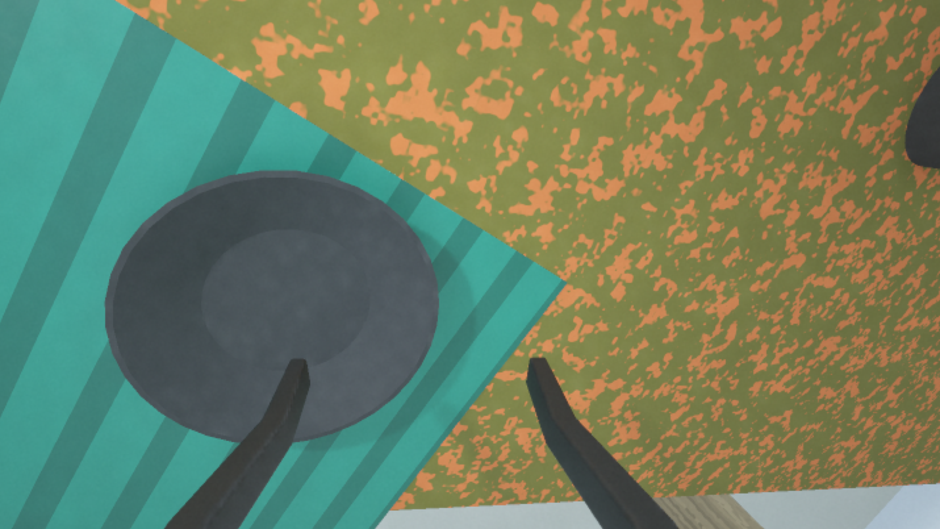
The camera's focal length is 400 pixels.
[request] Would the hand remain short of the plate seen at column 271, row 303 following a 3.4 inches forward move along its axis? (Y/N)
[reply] N
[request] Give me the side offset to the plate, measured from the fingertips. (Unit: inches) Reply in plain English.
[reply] 3.0 inches to the left, more or less.
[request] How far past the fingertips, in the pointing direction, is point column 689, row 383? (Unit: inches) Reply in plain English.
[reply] 5.1 inches along the approach axis.
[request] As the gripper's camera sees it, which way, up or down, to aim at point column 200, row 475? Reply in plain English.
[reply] Direction: down.
